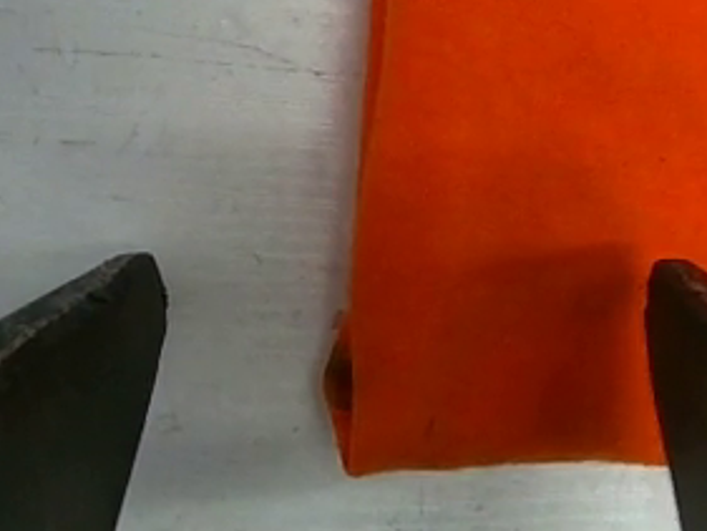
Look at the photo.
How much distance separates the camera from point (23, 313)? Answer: 12.1 cm from the camera.
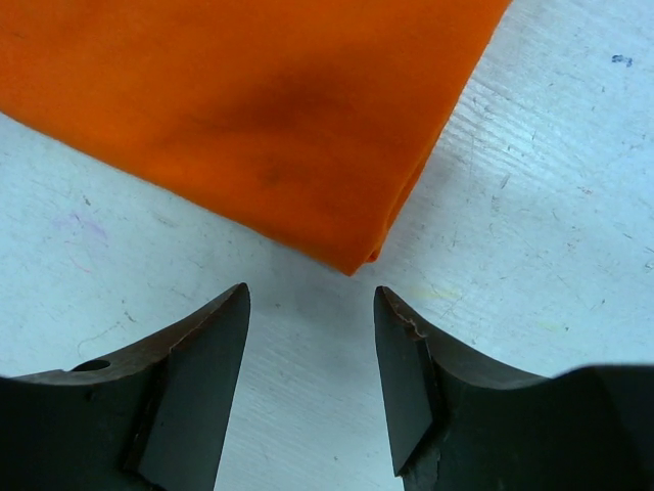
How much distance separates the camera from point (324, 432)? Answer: 19.8 cm from the camera.
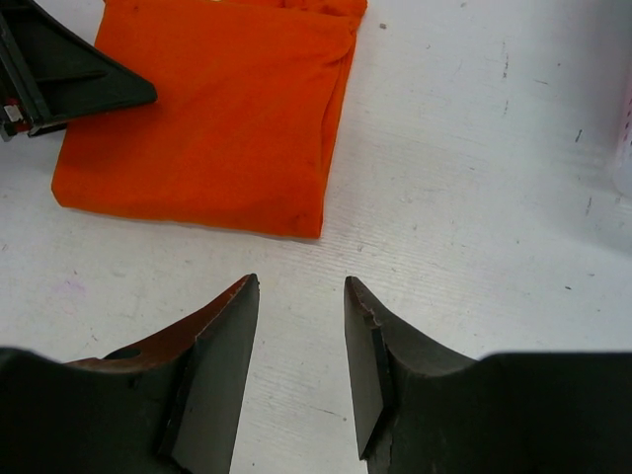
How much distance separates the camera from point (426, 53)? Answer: 33.3 cm from the camera.
